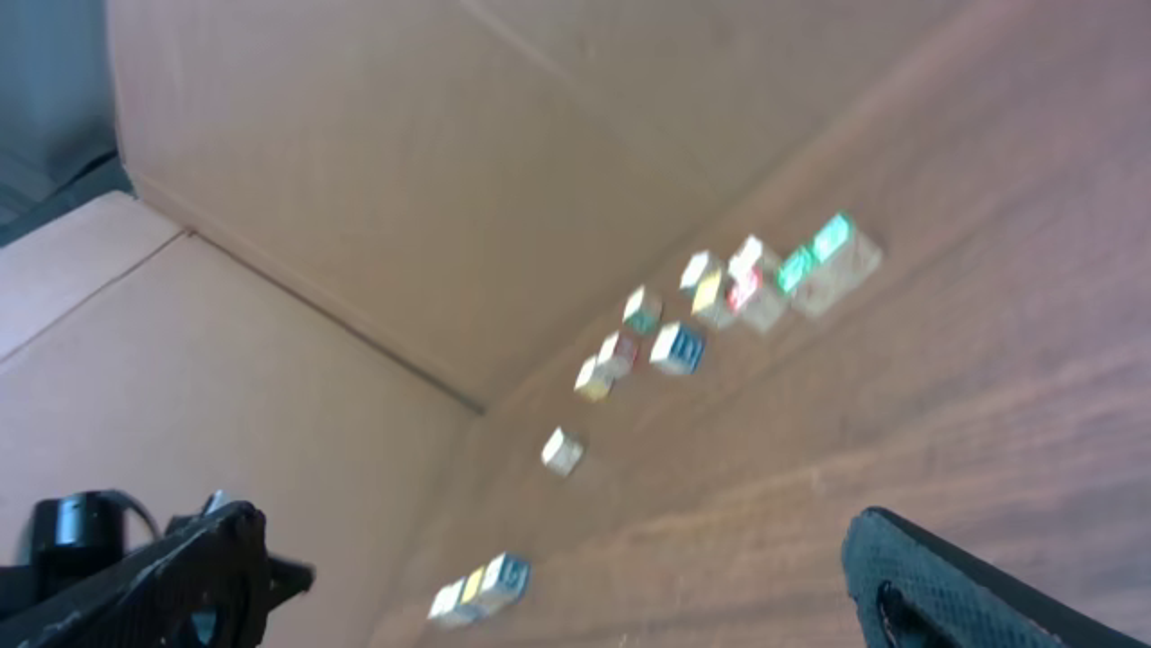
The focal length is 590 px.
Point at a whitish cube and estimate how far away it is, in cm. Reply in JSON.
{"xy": [677, 350], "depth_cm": 50.3}
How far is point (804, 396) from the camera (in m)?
0.363
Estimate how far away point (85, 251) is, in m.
0.985
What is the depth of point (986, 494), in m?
0.235
